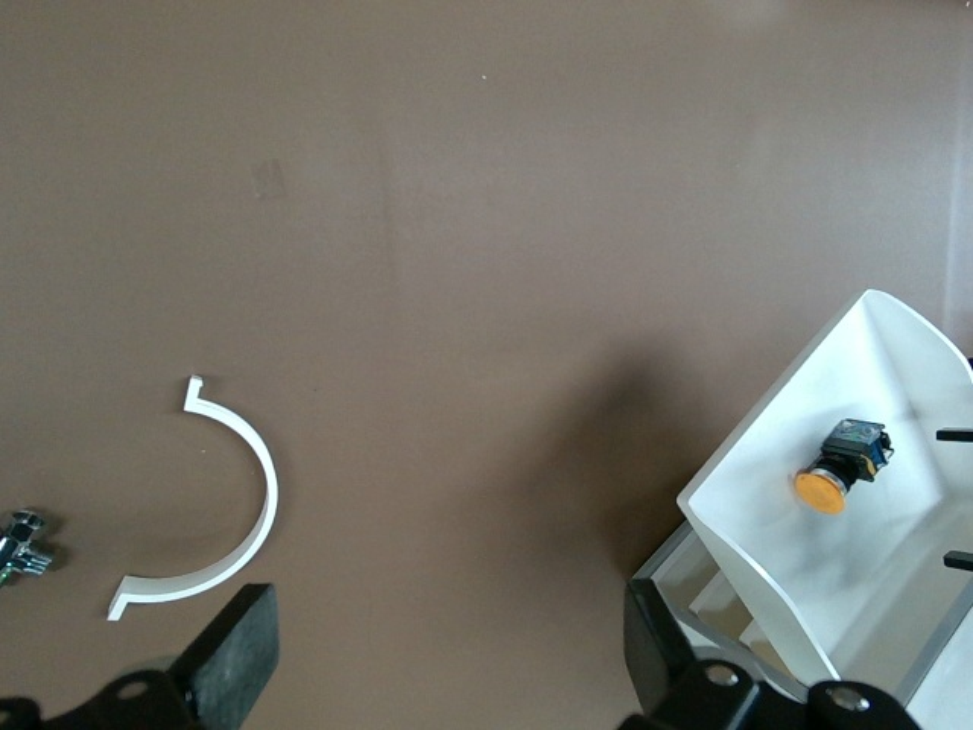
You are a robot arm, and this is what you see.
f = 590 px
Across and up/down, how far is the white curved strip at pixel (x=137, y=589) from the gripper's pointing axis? Left: 26.9 centimetres and down: 13.5 centimetres
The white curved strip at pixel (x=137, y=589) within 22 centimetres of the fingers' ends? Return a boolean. False
